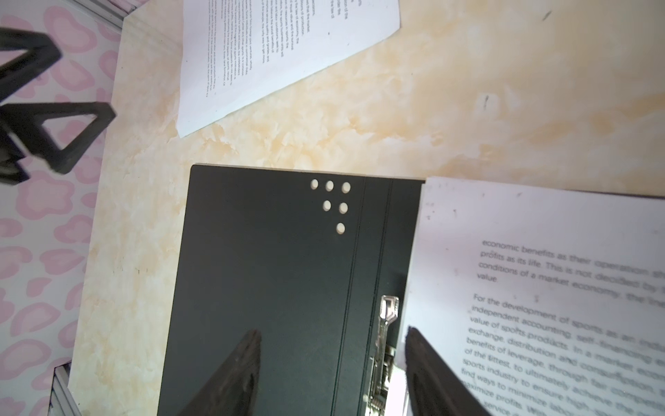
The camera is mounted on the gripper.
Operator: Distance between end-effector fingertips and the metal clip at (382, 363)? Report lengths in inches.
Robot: 3.1
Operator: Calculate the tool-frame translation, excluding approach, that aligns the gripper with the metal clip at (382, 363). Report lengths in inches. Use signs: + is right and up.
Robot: 1.4, -2.5
